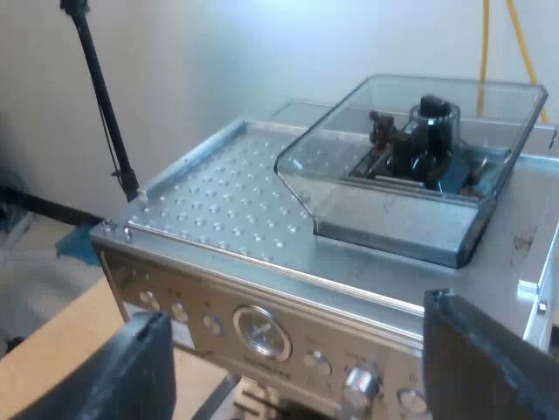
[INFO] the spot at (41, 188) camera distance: 231.4cm
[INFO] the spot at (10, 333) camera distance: 194.0cm
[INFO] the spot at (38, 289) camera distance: 213.6cm
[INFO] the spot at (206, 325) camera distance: 38.2cm
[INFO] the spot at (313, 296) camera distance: 30.8cm
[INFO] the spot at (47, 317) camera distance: 198.6cm
